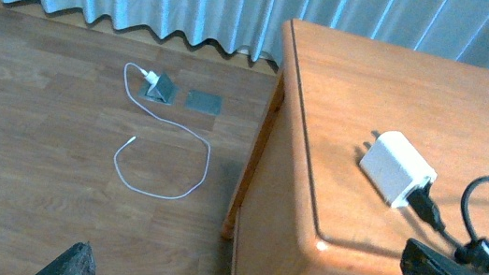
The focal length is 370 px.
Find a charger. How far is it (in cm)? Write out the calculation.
Pixel: (394, 165)
Opposite edges: (373, 144), (413, 190)
Span in the image = √((413 − 373)² + (190 − 144)²) = 61 px
True span ≈ 4.7 cm
Depth = focal length × true span ÷ span in the image = 370 × 4.7 ÷ 61 = 28.5 cm
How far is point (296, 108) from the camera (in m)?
0.370
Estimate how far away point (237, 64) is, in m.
1.483
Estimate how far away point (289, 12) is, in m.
1.329
